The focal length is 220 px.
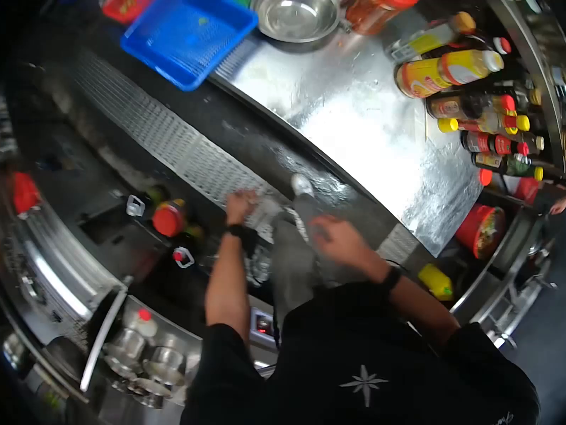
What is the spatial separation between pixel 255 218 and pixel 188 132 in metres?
0.674

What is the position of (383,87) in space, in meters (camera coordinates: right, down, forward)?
(0.219, -0.283, 0.389)

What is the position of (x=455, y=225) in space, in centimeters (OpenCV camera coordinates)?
(52.6, 4.1, 51.3)

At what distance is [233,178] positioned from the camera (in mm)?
1234

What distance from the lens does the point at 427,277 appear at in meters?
1.448

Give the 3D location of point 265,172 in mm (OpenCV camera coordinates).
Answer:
(-100, -222, 1213)

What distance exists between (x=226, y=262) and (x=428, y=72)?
0.537 meters

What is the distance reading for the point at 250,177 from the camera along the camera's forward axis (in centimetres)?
123.4

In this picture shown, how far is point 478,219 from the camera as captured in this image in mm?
1045

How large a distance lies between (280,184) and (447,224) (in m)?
0.897

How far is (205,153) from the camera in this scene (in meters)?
1.164

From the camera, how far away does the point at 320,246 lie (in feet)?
1.379

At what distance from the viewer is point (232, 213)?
518 millimetres

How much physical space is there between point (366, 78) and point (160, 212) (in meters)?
1.044

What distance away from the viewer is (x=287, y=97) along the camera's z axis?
0.388 metres

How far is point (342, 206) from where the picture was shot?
1272 mm

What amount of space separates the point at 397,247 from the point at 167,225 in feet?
4.995
